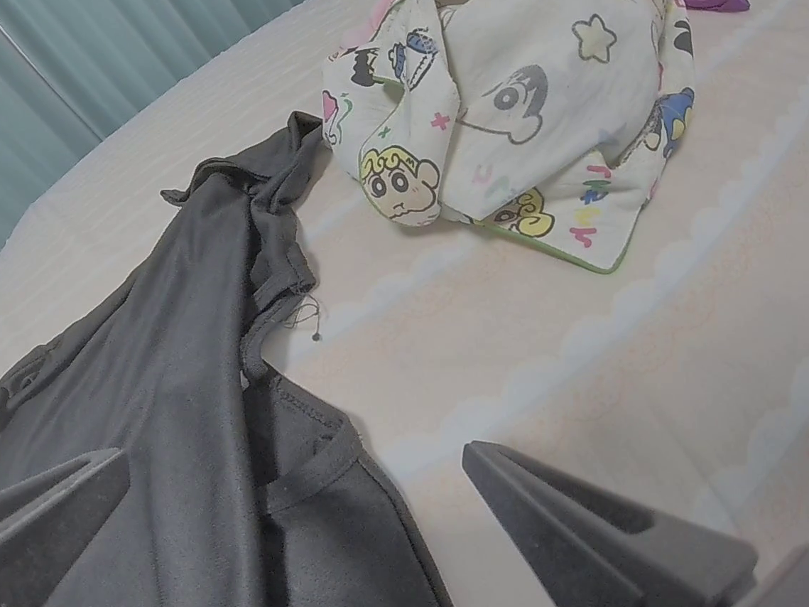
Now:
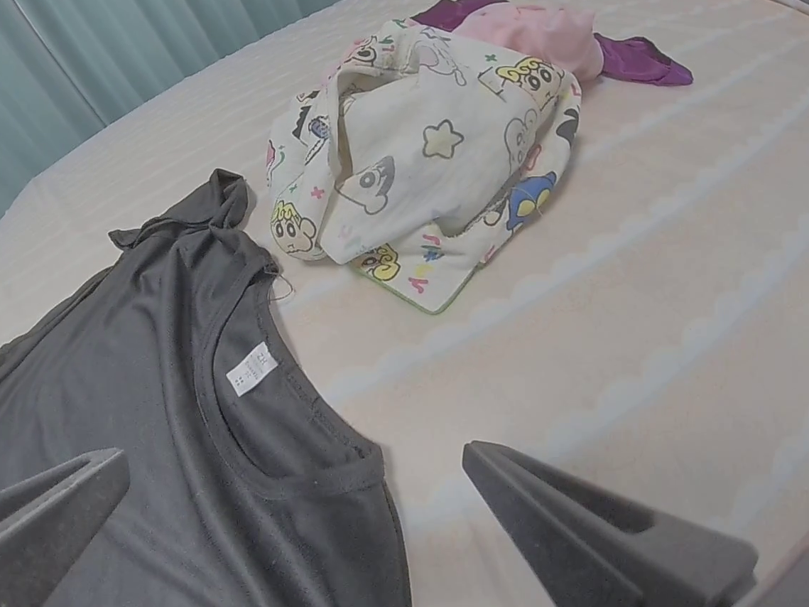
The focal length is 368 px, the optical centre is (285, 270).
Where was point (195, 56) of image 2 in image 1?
[188, 62]
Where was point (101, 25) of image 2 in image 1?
[88, 39]
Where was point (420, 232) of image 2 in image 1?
[582, 162]
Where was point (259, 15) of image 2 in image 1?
[250, 13]
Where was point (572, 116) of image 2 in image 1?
[685, 29]
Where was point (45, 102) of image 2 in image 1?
[37, 126]
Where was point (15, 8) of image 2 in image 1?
out of view
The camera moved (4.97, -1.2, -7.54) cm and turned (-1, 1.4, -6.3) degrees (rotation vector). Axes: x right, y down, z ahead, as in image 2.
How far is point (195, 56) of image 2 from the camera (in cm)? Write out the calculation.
In image 1: (188, 62)
Lens distortion: too large to triangulate
Estimated depth ≈ 140.5 cm
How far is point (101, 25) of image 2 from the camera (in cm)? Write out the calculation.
In image 1: (88, 39)
Lens distortion: too large to triangulate
Estimated depth ≈ 124.2 cm
